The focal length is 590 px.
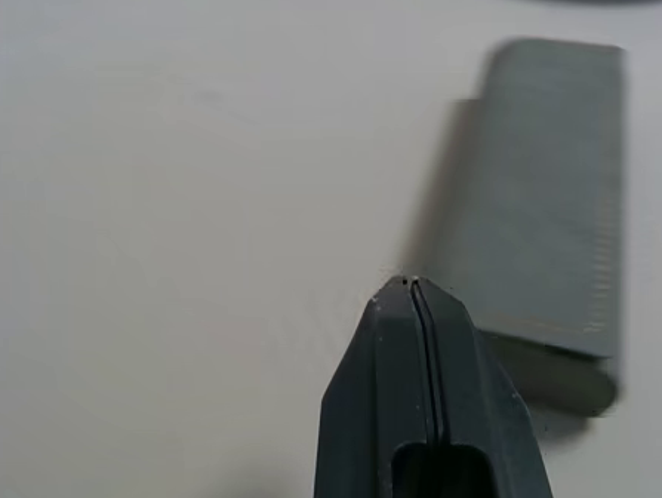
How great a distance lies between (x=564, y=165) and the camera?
0.660ft

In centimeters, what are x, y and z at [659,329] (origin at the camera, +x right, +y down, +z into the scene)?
(11.3, 2.8, 19.4)

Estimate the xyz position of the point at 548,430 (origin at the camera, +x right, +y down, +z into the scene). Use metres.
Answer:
(0.065, 0.054, 0.170)

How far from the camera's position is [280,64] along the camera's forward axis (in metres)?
0.307

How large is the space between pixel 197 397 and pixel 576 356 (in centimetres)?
11.1

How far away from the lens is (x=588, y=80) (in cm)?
23.5

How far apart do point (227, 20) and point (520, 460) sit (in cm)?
31.7

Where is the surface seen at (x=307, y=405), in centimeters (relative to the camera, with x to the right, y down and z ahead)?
(-0.7, 4.7, 17.6)

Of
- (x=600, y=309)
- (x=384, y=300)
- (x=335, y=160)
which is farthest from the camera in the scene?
(x=335, y=160)

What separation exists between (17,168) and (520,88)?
0.211 m

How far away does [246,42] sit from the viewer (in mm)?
322

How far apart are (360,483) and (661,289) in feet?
0.574

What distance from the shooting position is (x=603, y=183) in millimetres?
195

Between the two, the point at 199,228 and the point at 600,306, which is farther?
the point at 199,228

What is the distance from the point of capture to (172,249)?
22.0cm

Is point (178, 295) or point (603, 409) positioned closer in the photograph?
point (603, 409)

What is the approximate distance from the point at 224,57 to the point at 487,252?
198 mm

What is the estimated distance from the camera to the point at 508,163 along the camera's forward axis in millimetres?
203

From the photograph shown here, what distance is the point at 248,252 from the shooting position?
0.218 meters

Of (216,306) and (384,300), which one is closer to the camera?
(384,300)

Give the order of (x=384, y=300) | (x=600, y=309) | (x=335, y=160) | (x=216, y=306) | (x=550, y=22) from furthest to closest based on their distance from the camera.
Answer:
1. (x=550, y=22)
2. (x=335, y=160)
3. (x=216, y=306)
4. (x=600, y=309)
5. (x=384, y=300)

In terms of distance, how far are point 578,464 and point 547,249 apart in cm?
6.3

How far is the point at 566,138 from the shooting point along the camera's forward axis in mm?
211
